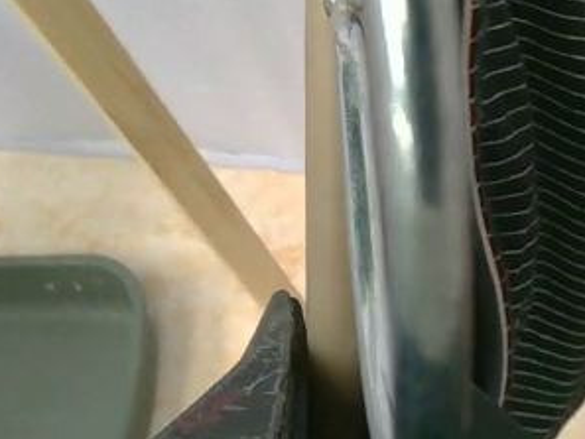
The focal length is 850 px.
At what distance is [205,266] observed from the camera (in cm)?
69.5

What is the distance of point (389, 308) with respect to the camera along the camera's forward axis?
90mm

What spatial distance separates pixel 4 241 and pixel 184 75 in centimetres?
24.0

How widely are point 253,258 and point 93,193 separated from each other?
319mm

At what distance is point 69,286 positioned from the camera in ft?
2.252

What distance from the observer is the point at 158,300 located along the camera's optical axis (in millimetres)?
693

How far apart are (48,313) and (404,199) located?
25.92 inches

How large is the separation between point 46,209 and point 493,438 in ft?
2.421

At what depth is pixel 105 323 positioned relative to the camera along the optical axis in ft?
2.263

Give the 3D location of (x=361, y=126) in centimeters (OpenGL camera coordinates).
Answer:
(0.8, 1.0, -9.4)

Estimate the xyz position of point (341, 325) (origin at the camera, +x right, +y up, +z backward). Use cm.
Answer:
(0.7, -1.3, -10.8)

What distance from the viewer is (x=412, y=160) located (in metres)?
0.088

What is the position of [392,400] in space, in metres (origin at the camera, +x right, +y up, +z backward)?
(0.011, -0.019, -0.091)

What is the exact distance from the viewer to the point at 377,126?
0.090m

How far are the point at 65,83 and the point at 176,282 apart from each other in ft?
0.620

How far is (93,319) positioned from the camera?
695 mm

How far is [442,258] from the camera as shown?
89 millimetres

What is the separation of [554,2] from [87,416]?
0.572 m
